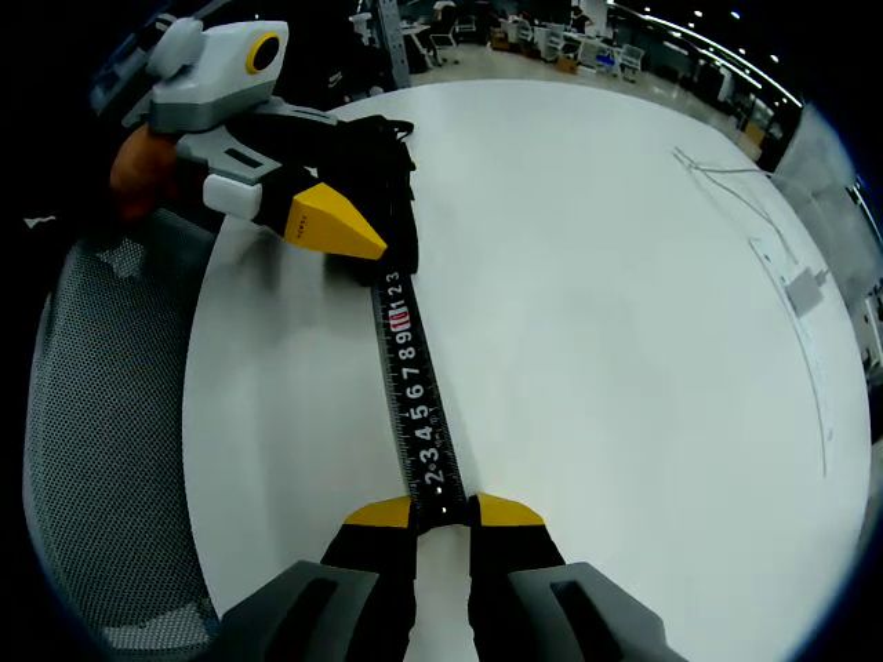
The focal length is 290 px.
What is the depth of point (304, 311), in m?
0.168
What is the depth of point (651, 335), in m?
0.143
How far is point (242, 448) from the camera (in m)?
0.137
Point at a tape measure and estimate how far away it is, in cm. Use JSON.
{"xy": [421, 433], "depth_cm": 11.3}
